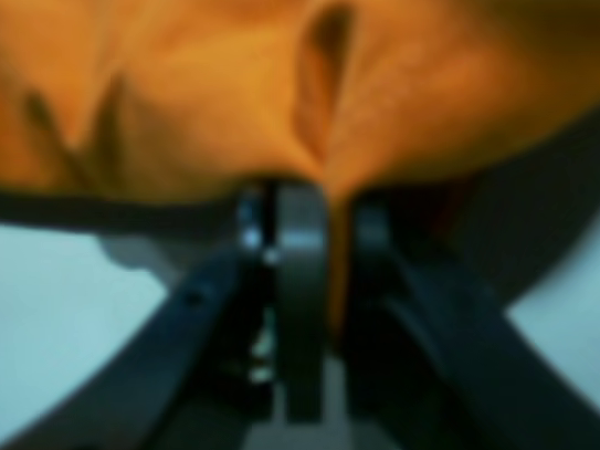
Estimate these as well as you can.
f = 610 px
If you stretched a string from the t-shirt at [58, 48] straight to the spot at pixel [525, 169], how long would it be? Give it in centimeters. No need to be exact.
Around 12 cm.
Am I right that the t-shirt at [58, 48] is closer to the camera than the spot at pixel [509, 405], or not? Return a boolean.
False
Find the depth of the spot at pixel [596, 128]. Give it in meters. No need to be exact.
Around 0.14 m.
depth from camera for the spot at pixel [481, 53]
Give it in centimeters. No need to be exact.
Around 10 cm.
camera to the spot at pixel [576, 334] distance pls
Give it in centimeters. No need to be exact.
Around 13 cm.
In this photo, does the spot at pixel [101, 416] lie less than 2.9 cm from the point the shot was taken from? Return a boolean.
False
